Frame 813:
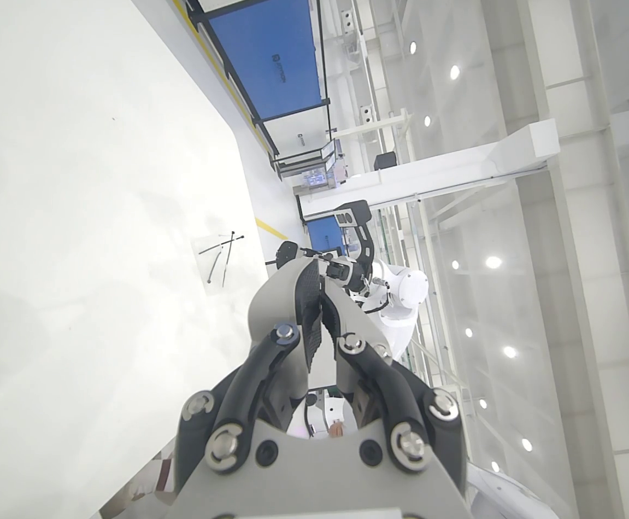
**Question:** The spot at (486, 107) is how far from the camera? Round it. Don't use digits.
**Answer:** Nine feet

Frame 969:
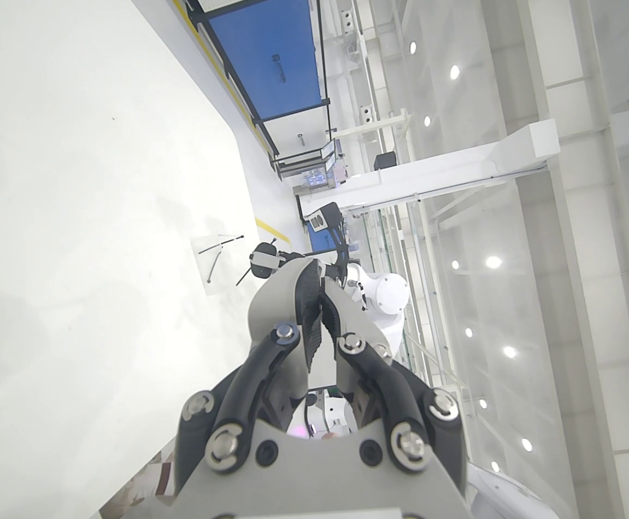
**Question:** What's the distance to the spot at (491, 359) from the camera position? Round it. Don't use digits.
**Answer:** Eleven feet

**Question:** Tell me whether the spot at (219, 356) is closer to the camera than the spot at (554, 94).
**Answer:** Yes

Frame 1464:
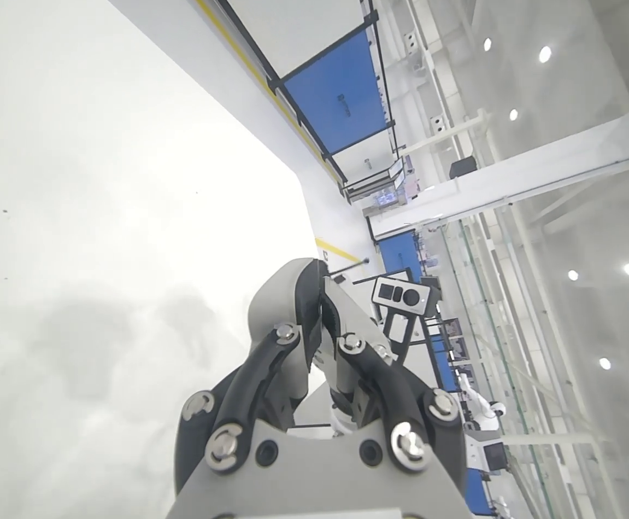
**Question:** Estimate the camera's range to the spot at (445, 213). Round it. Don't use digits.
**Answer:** Nine feet

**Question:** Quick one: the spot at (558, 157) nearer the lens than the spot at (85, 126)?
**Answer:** No

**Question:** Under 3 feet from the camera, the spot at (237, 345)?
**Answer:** Yes

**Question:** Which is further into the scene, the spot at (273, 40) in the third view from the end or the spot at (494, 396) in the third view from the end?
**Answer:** The spot at (494, 396) in the third view from the end

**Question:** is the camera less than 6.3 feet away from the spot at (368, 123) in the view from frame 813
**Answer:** No

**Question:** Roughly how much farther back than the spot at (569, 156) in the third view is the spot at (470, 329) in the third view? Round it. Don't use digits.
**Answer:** Seven feet

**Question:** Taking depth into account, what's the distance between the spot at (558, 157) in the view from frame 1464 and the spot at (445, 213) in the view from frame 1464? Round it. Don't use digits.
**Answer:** Three feet

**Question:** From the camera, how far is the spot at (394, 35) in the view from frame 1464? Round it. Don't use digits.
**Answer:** Thirteen feet

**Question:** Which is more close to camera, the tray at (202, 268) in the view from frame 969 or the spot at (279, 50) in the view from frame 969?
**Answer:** The tray at (202, 268) in the view from frame 969

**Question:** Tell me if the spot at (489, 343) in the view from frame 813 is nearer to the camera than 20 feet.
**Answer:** Yes

